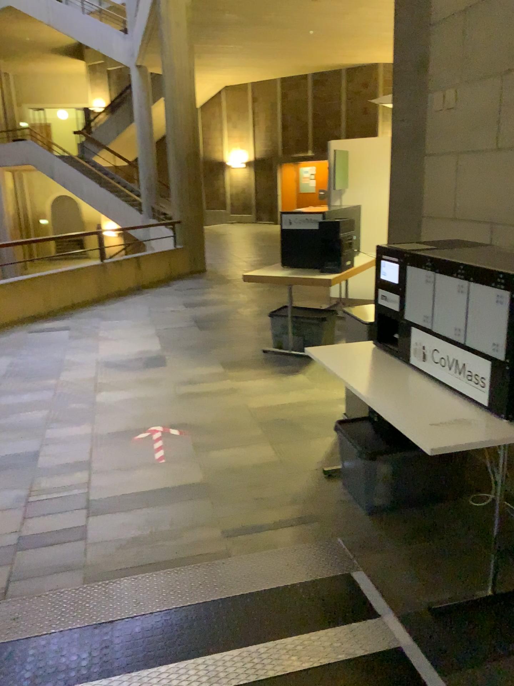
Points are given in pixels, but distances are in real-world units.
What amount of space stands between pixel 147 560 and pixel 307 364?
260 cm

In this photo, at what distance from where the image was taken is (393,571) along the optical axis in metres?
2.29

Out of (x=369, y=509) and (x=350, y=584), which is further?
(x=369, y=509)

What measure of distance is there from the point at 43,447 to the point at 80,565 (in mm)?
1260

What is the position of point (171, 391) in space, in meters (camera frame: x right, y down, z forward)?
(-0.64, 0.42, 4.31)

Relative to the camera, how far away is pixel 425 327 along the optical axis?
239 centimetres

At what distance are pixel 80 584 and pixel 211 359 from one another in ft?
9.20

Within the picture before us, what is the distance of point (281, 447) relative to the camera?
3.42m

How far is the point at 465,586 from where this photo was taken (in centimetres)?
219

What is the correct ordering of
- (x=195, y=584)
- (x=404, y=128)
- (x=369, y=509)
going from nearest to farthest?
(x=195, y=584) → (x=369, y=509) → (x=404, y=128)

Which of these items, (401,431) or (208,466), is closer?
(401,431)

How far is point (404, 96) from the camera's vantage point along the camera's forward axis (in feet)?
12.3

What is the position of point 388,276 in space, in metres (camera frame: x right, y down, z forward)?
(0.63, -0.28, 2.69)

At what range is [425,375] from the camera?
2418mm

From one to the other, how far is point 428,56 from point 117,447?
3146mm

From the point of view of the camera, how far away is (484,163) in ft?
10.6

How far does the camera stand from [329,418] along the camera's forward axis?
3.84 metres

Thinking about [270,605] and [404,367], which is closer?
[270,605]

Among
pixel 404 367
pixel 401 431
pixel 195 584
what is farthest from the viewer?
pixel 404 367

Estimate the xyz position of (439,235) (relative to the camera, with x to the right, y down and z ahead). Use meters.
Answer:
(1.21, -0.66, 3.77)

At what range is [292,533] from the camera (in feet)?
8.44

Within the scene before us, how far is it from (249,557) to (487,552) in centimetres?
100

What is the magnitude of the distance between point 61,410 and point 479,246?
2.97 metres
